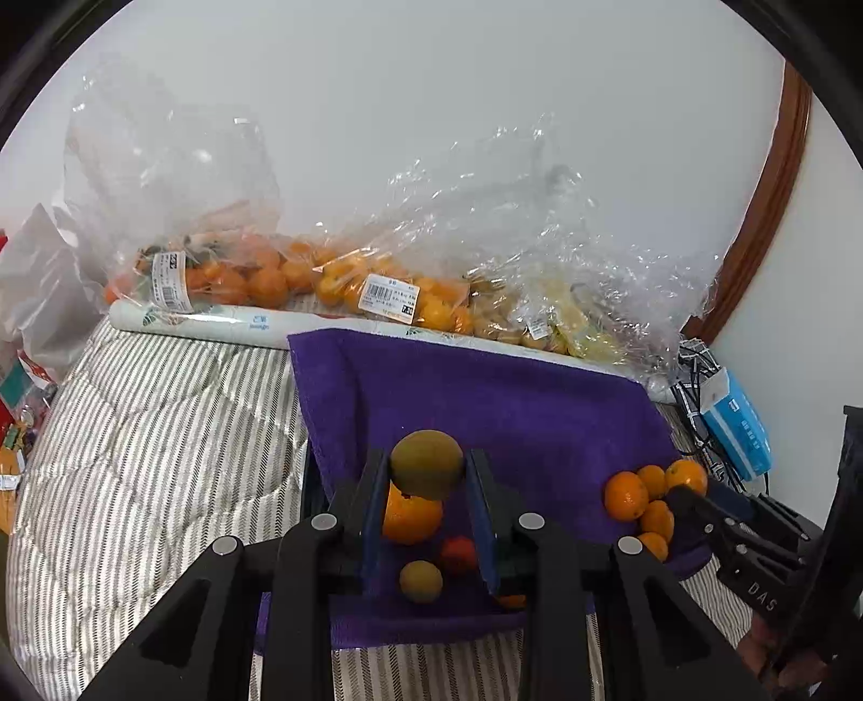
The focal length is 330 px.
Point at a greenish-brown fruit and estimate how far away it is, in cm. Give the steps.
Pixel: (426, 461)
Edge pixels: (427, 430), (427, 499)
Size in the image = 499 − 430 = 69 px
Actual size ≈ 2.5 cm
Depth = focal length × actual size / size in the image = 330 × 2.5 / 69 = 12.0 cm
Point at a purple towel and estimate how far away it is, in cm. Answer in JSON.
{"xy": [555, 429], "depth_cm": 28.0}
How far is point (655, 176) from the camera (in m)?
0.325
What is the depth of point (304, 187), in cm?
29.9
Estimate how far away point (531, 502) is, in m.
0.221
